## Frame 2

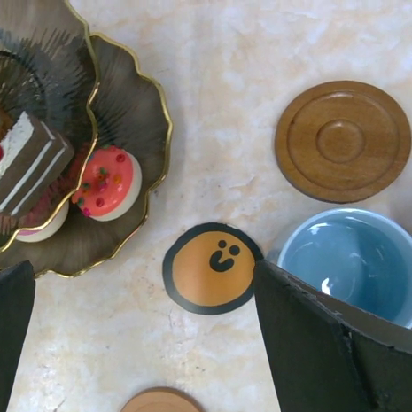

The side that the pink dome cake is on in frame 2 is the left.
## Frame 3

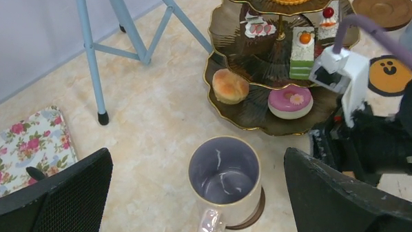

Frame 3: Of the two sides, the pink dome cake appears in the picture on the right.
